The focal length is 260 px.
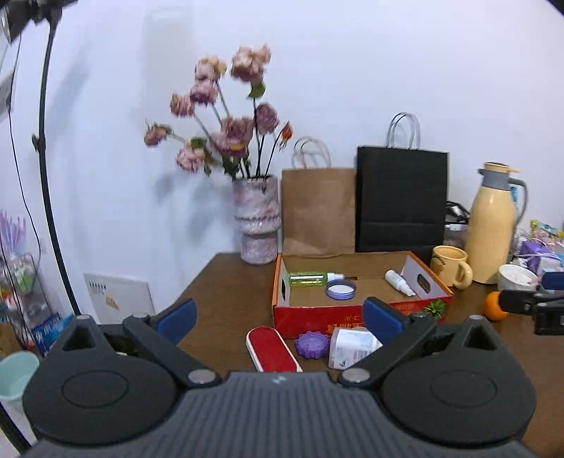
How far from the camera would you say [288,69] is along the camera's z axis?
670 millimetres

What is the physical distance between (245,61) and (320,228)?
0.475 metres

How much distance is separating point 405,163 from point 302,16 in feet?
1.817

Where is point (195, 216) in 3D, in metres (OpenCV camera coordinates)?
(-0.284, -0.061, 0.851)

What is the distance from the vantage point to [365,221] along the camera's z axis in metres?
0.669

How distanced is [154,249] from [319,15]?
1000 mm

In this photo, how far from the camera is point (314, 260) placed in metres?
0.623

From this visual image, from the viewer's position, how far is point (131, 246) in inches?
36.45

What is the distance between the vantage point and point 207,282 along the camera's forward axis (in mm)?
641

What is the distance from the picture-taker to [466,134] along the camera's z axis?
64.6 cm

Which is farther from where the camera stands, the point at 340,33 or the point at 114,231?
the point at 114,231

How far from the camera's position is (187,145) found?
0.572 meters

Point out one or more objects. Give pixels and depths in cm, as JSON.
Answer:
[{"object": "green bottle", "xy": [308, 279], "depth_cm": 60.2}]

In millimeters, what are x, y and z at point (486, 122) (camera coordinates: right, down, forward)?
(688, -376, 616)

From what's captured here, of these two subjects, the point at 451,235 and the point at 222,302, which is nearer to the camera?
the point at 222,302

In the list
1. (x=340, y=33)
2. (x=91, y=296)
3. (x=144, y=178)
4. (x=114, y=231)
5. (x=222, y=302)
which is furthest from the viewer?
(x=91, y=296)

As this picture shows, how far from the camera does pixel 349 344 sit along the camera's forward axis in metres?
0.327

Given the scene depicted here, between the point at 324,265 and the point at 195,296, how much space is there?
31.7 cm
